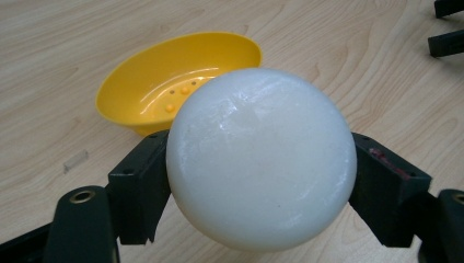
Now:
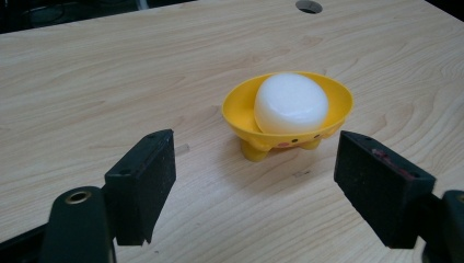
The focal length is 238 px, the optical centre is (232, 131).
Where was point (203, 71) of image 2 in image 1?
[100, 56]
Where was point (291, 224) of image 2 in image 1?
hidden
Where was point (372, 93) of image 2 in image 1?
[301, 42]
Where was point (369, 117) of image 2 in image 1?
[299, 70]
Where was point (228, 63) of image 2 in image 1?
[131, 39]
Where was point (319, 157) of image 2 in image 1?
hidden
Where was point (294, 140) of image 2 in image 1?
hidden
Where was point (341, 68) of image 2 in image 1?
[266, 19]
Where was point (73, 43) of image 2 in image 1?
out of view
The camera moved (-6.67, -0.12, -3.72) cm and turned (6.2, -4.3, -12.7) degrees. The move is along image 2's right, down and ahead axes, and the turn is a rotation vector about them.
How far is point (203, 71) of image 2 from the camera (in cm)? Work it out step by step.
Same point in image 1: (100, 56)
Lens distortion: small
Corrected for the turn = (100, 56) rotated by (-6.2, 4.3, 12.7) degrees = (142, 62)
Parallax in x = 142 - 203 = -61 px
Pixels from centre = 142 - 232 = -90 px
Depth = (focal length * move right - pixels from centre * move ahead) / parallax = (238 * (-6.67) - (-90) * (-3.72)) / (-61) = (-1587.46 - 334.8) / (-61) = -1922.26 / (-61) = 31.5 cm
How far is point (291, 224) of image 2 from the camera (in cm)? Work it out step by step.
Same point in image 1: hidden, so can't triangulate
Depth: about 20.9 cm
